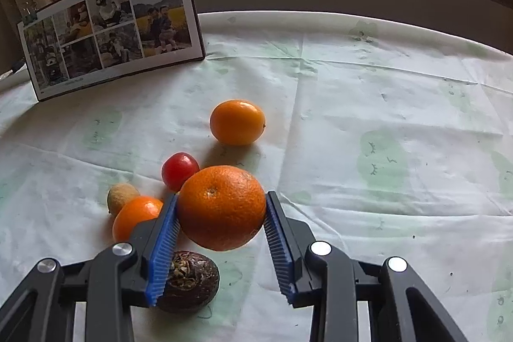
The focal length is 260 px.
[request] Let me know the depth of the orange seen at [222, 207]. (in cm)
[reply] 9.9 cm
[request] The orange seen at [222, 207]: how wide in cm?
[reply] 3.7 cm
